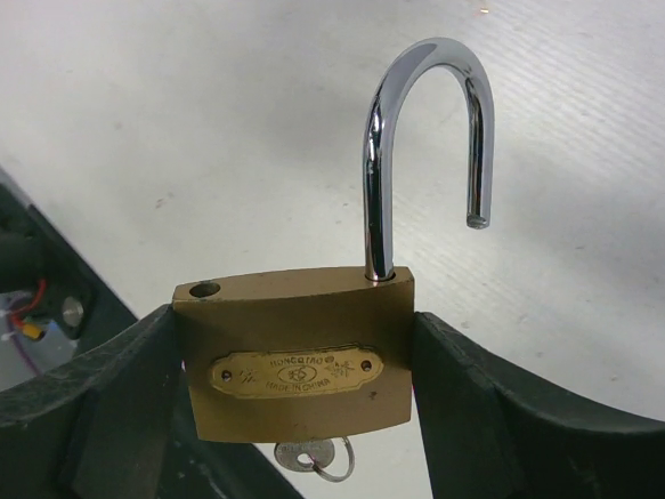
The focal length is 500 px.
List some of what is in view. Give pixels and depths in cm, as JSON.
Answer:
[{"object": "key", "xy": [317, 455], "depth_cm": 16.0}]

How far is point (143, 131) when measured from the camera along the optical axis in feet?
1.376

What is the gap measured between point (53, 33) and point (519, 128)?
438mm

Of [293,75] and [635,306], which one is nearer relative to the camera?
[635,306]

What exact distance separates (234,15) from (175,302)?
29.7 cm

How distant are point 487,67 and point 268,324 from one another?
0.221 m

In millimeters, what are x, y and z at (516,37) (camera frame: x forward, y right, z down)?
(276, 100, -116)

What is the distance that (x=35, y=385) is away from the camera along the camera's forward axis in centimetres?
8.4

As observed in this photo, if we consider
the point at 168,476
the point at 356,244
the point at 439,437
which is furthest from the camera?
the point at 168,476

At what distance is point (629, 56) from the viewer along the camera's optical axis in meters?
0.253

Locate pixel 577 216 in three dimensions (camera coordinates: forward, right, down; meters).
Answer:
(0.271, 0.131, -0.018)

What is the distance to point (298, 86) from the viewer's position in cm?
34.3

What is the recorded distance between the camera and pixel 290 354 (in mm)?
135

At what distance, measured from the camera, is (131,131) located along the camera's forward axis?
1.396 feet

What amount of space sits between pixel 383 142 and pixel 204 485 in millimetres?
399

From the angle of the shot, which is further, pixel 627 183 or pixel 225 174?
pixel 225 174

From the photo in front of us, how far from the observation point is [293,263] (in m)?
0.361

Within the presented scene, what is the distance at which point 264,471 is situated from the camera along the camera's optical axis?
394 mm
